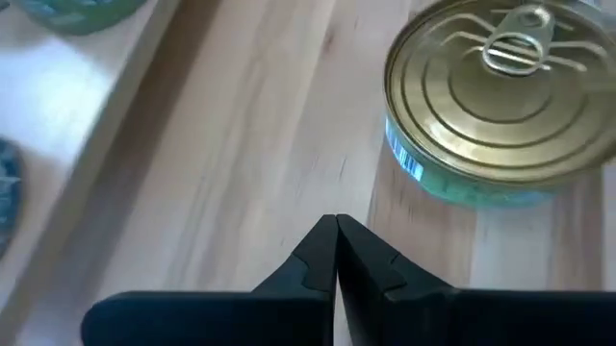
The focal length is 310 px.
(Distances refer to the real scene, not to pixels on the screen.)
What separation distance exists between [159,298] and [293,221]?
110mm

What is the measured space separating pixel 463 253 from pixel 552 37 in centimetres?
8.5

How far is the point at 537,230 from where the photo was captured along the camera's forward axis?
122 millimetres

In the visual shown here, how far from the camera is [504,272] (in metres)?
0.119

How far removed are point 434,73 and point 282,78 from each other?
86 mm

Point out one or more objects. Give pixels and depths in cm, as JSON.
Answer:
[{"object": "tin", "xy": [500, 106], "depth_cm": 10.5}]

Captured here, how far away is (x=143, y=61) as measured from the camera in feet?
0.496

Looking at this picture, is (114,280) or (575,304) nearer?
(575,304)

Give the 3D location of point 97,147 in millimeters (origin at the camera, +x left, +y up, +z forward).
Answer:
(93, 12, 135)

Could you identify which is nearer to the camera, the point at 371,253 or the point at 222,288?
the point at 371,253

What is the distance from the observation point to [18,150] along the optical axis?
0.133 metres

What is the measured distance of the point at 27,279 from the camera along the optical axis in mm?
117

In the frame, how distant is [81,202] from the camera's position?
0.432 feet

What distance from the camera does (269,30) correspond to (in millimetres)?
186

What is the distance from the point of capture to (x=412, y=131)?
0.361ft

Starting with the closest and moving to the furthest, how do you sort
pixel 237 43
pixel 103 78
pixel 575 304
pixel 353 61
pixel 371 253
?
pixel 575 304 < pixel 371 253 < pixel 103 78 < pixel 353 61 < pixel 237 43

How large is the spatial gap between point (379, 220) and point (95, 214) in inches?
5.92

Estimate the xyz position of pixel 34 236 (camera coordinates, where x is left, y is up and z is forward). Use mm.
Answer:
(105, -23, 117)
